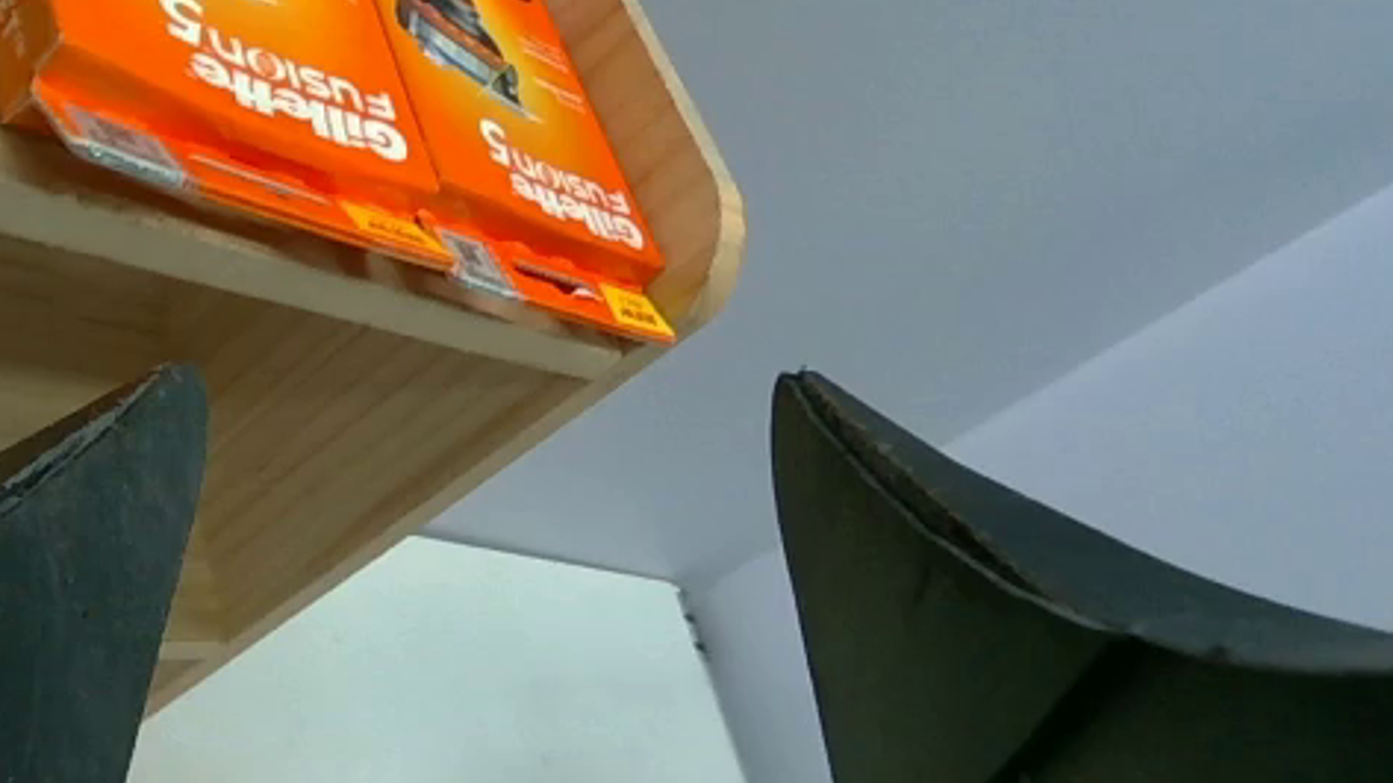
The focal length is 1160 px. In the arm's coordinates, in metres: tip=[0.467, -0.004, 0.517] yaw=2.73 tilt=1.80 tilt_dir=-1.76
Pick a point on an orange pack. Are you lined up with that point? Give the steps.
Orange pack: pixel (178, 7)
Going straight down, the gripper lands at: (232, 596)
Error right in the picture ~ -0.056 m
Error up in the picture ~ 0.118 m
Picture right, in the arm's axes = (cos(yaw), sin(yaw)) = (cos(2.73), sin(2.73)) = (-0.916, 0.400)
Picture up, in the arm's axes = (-sin(yaw), cos(yaw)) = (-0.400, -0.916)
Move = error right * picture right + error up * picture up = -0.056 * (-0.916, 0.400) + 0.118 * (-0.400, -0.916) = (0.004, -0.130) m
New position = tip + move = (0.467, -0.004) + (0.004, -0.130) = (0.471, -0.134) m
Length of the move = sqrt(0.004**2 + (-0.130)**2) = 0.130 m
Lined up (within 0.02 m)? 0.130 >= 0.02, so no
